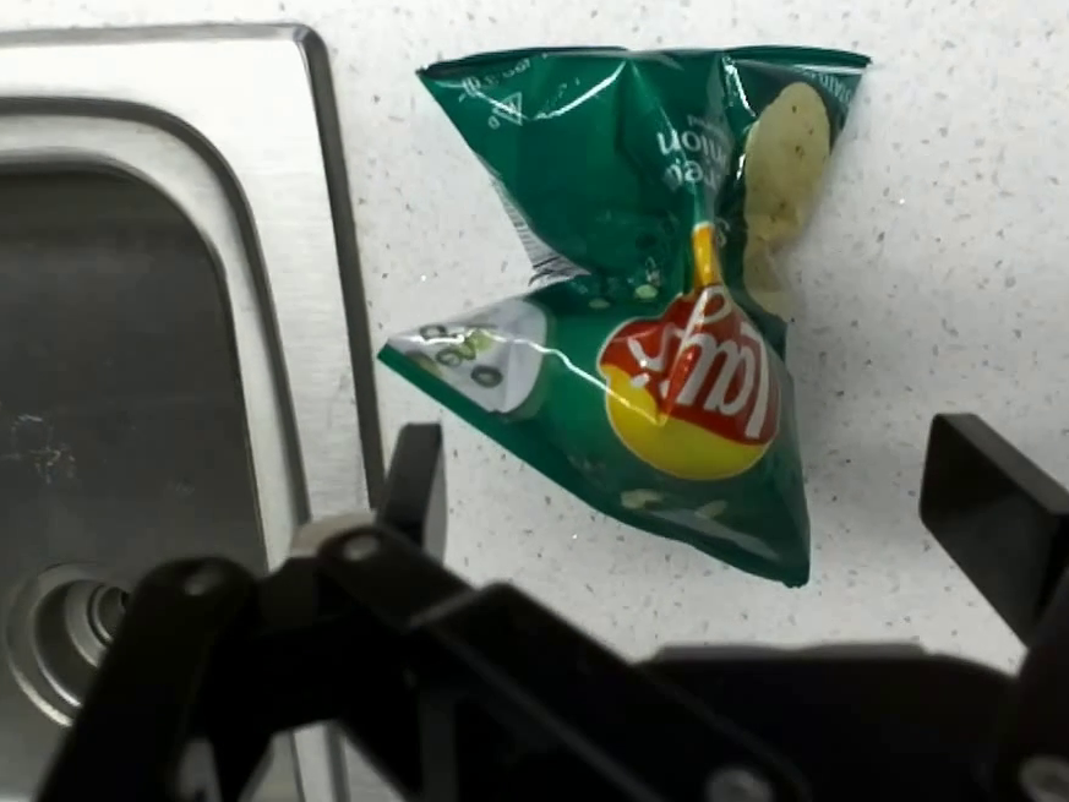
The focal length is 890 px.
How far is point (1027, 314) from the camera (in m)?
0.28
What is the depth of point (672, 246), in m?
0.21
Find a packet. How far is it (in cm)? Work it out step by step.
Location: (606, 202)
Opposite edges: (589, 505), (643, 50)
Size in pixels = √((643 − 589)² + (505 − 50)²) = 458 px
Physical size ≈ 10.8 cm
Depth = focal length × physical size / size in pixels = 890 × 10.8 / 458 = 21.0 cm
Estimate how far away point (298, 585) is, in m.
0.11
